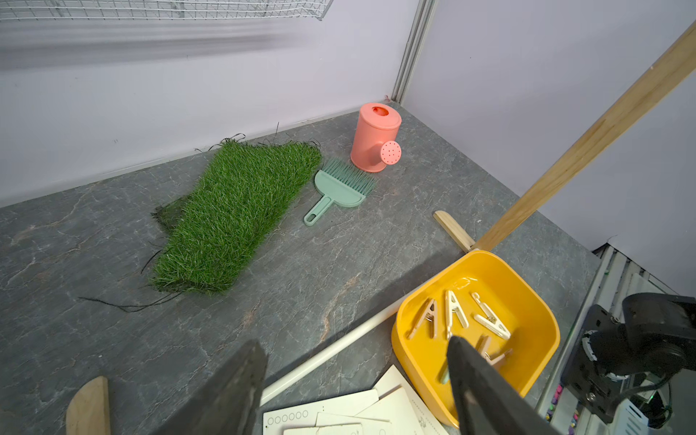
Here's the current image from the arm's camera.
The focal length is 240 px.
how far r the fingers from the yellow tray near column 542, row 323
=> 42.8 cm
How deep is the clothespins near column 456, row 308 relative to the fingertips, in the gripper's pointing direction?
=> 23.8 cm
I'd like the distance from the camera to the postcards near column 320, row 413.
=> 30.1 cm
lateral offset of the postcards near column 320, row 413 from the gripper fingers?
=> left by 3.8 cm
Checking alignment with the clothespins near column 456, row 308: does the arm go left or right?
=> right
From the camera's perspective on the wrist, up or down to point at the postcards near column 320, row 413?
=> down
